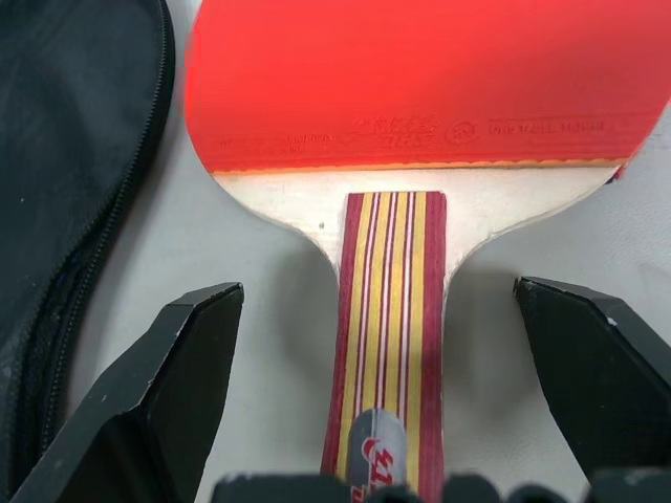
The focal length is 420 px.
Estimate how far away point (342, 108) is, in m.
0.118
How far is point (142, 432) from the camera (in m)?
0.058
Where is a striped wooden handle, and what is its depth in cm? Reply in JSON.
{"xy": [384, 314], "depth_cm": 9.5}
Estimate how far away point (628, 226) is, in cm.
10.2
